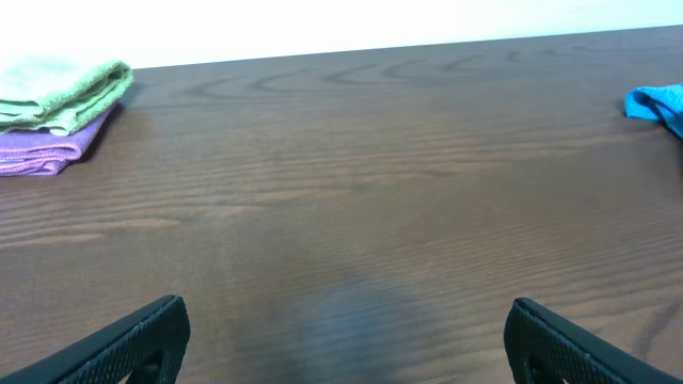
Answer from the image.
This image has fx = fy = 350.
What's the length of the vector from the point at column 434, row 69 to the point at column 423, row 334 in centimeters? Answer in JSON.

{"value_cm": 44.9}

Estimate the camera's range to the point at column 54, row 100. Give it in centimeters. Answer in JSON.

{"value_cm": 33.8}

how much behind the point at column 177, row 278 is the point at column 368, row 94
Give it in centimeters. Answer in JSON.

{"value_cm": 22.7}

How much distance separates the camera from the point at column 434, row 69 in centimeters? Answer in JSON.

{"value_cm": 56.2}

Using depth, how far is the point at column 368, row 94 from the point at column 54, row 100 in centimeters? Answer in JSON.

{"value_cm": 35.9}

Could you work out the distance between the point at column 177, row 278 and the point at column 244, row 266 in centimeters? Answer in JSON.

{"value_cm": 5.1}

